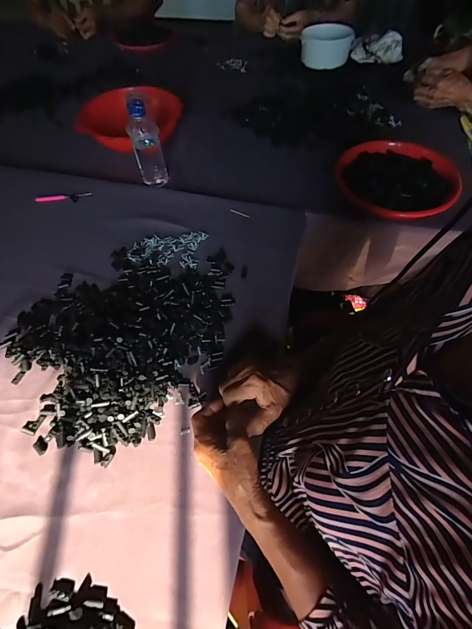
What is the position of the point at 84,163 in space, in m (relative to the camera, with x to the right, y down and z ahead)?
(-0.496, -0.493, 1.044)

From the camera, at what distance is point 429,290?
0.30 metres

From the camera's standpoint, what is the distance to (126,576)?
0.37 m

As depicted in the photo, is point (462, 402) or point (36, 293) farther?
point (36, 293)

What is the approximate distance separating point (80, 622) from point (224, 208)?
2.183 ft

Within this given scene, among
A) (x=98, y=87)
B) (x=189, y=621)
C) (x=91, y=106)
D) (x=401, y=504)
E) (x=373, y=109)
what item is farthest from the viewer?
(x=98, y=87)

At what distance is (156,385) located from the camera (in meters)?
0.47

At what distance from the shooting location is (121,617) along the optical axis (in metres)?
0.35

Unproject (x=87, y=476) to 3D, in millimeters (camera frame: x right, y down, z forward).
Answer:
(-194, 212, 417)

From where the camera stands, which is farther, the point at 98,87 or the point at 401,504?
the point at 98,87

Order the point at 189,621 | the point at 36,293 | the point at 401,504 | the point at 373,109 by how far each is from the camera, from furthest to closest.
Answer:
the point at 373,109
the point at 36,293
the point at 189,621
the point at 401,504

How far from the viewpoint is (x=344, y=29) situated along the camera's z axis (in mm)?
958

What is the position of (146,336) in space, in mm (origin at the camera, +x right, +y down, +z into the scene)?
(-138, 34, 491)

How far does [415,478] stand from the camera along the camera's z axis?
0.20 meters

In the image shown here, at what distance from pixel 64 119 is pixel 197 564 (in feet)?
3.83

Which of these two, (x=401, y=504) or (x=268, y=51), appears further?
(x=268, y=51)

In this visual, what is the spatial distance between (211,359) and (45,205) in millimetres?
536

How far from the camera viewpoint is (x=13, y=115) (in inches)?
37.05

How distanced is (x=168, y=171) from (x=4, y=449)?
25.64 inches

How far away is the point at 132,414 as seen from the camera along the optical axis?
0.44m

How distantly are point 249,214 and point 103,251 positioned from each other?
307mm

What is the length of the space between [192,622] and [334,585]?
0.17m

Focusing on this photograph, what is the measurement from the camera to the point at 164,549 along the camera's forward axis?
0.38 m
